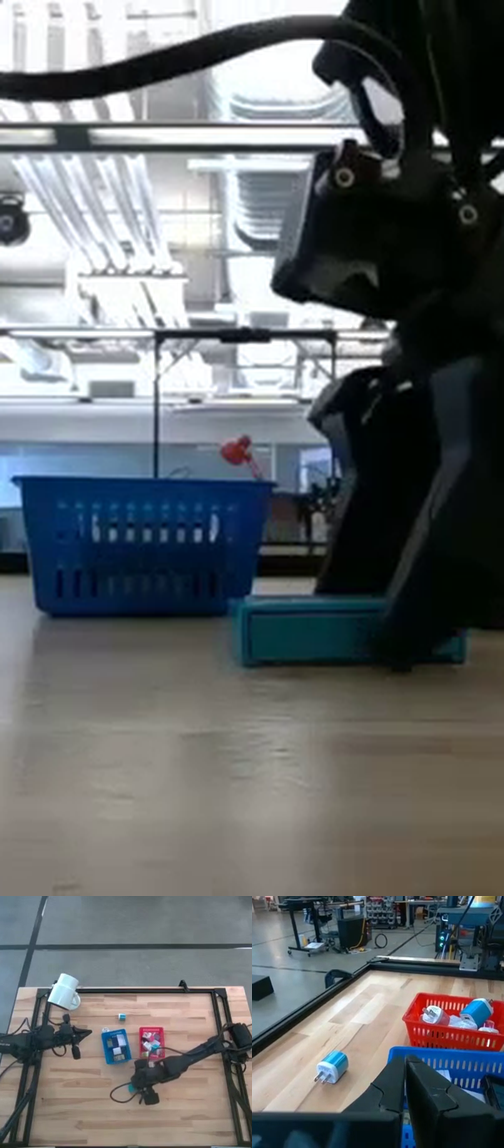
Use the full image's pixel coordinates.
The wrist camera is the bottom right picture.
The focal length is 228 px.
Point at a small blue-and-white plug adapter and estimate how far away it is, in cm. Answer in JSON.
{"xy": [332, 1066], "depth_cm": 30.0}
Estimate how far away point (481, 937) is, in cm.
60.1
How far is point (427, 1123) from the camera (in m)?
0.07
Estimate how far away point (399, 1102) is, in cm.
6.2
